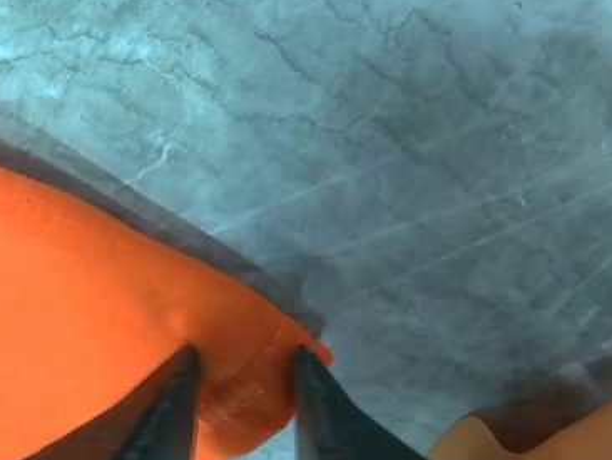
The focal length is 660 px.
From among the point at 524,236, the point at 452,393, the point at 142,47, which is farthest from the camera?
the point at 452,393

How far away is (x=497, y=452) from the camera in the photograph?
0.167m

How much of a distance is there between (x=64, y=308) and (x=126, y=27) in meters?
0.061

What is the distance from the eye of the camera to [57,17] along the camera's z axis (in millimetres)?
107

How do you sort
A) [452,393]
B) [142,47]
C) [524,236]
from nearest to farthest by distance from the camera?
[142,47]
[524,236]
[452,393]

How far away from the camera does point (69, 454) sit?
0.084 m

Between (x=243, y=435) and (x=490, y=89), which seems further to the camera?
(x=243, y=435)

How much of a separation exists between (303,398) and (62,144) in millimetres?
65

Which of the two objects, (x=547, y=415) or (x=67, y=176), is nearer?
(x=67, y=176)

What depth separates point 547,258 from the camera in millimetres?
152

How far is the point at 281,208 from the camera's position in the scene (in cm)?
13.4

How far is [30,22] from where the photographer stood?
0.350 ft

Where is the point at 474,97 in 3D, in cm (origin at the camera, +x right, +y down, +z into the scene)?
(3.1, -2.4, 12.6)

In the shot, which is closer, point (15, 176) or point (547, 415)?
point (15, 176)

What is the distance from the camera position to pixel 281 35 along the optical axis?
11.4 centimetres

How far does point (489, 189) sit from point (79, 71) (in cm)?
8.3

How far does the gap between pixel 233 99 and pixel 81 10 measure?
0.029 m

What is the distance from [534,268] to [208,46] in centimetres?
8.9

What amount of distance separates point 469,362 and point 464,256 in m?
0.036

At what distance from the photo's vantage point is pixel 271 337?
0.149m

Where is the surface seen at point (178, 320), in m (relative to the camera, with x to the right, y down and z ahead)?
(-0.028, 0.020, 0.142)

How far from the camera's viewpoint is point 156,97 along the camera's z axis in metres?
0.117

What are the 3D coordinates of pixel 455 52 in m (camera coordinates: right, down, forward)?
(0.026, -0.031, 0.121)
